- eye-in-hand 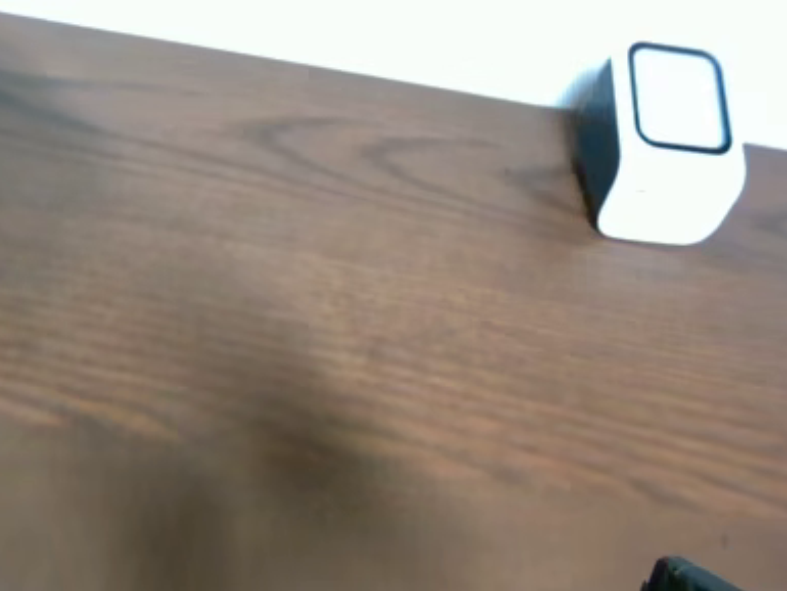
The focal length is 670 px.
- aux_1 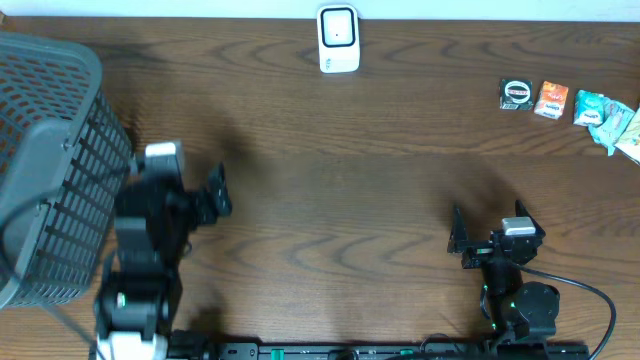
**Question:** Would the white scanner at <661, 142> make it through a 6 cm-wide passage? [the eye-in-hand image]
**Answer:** Nope.

